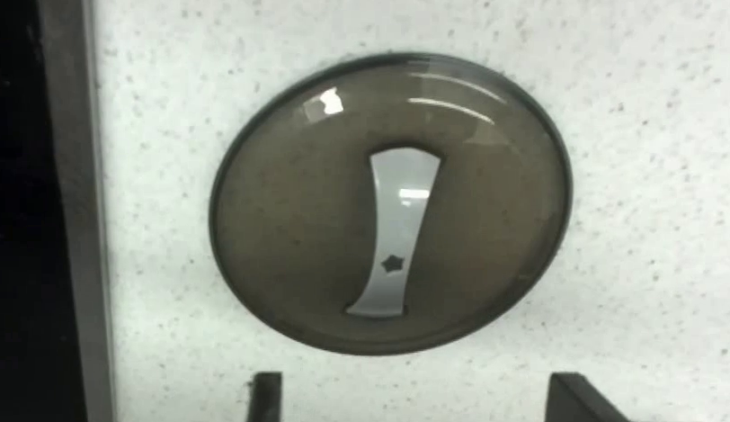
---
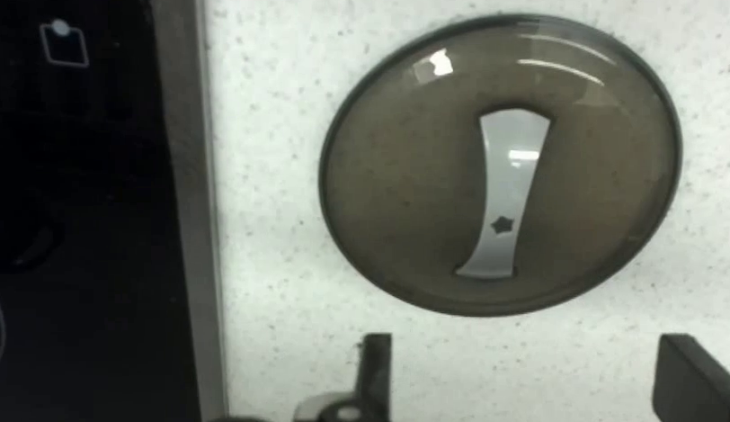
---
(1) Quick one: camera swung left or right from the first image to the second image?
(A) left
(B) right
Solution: A
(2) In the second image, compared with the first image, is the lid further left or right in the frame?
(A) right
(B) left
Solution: A
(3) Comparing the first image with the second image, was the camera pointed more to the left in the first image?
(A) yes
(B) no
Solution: B
